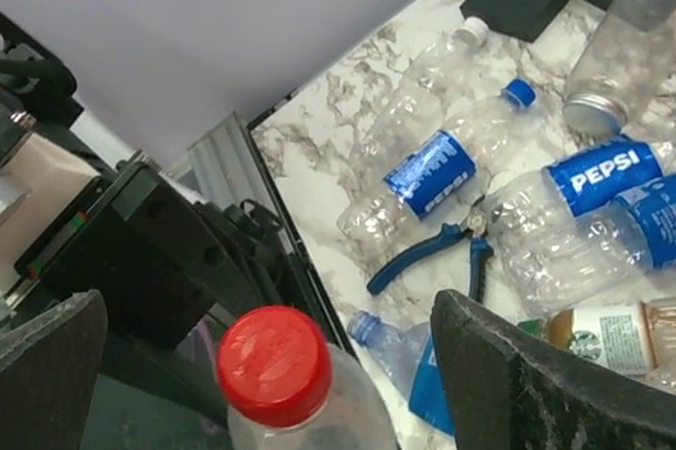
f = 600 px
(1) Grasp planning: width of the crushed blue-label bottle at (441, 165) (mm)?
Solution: 54 mm.
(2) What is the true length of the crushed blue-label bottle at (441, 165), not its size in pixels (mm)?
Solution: 76 mm.
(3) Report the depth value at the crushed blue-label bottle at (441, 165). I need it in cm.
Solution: 58.0 cm.
